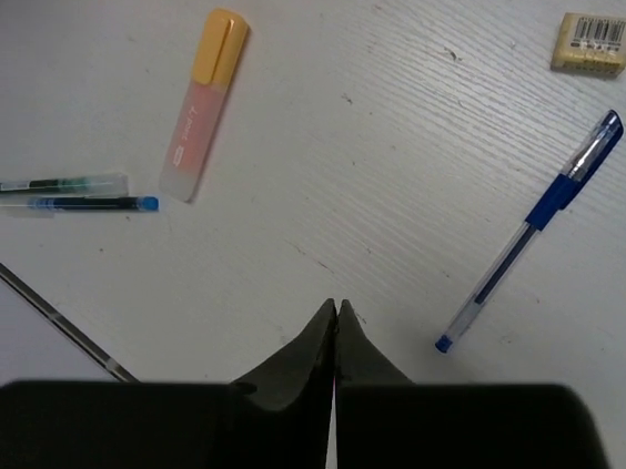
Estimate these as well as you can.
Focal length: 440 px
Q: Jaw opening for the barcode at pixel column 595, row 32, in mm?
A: about 13 millimetres
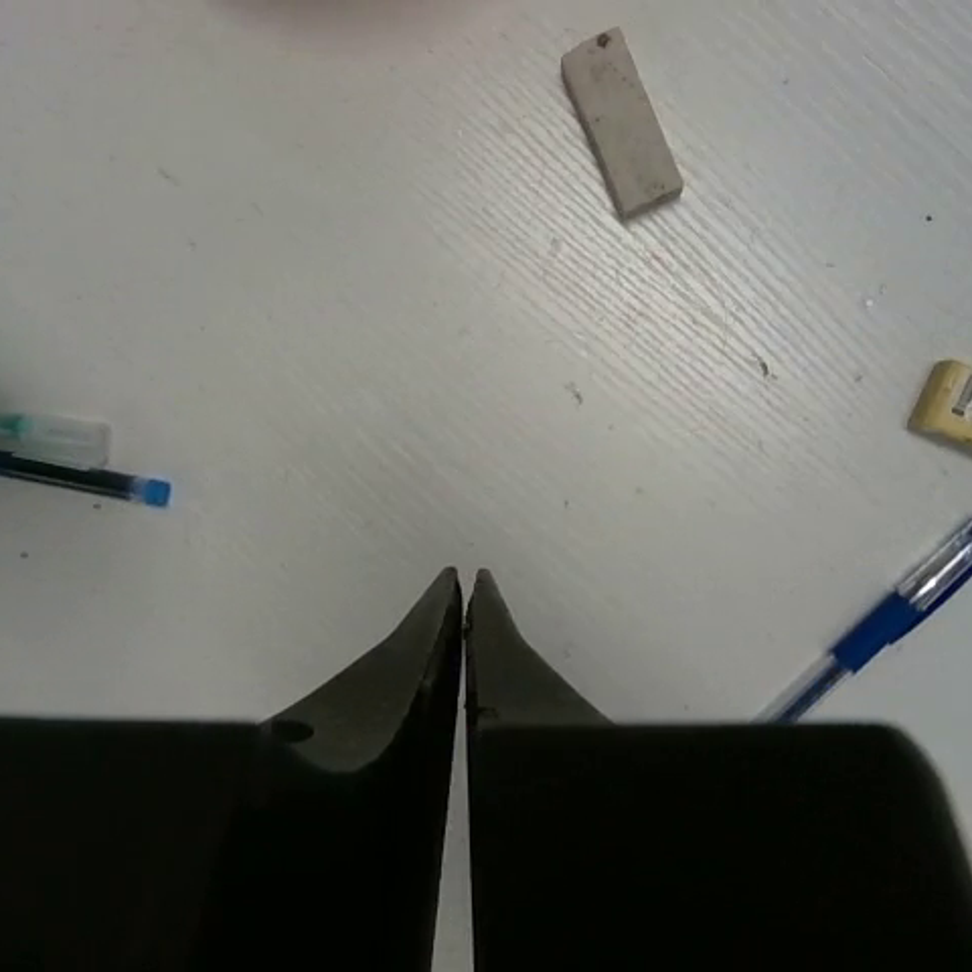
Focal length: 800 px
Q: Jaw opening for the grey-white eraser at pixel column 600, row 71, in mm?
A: about 22 millimetres
